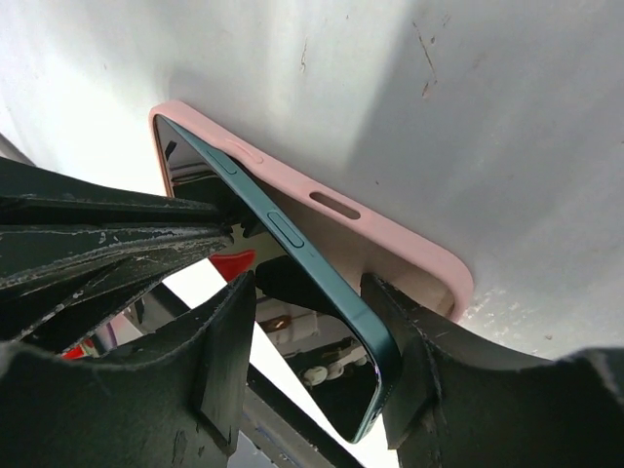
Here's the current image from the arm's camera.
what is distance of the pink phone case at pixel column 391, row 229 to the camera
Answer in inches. around 4.7 inches
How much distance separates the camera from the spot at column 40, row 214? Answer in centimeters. around 10.7 centimeters
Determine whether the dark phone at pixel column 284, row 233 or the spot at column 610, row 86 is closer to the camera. the spot at column 610, row 86
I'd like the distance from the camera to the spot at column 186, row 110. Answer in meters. around 0.148 meters
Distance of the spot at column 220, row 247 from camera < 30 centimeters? yes
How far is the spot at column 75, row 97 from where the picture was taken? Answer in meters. around 0.209 meters
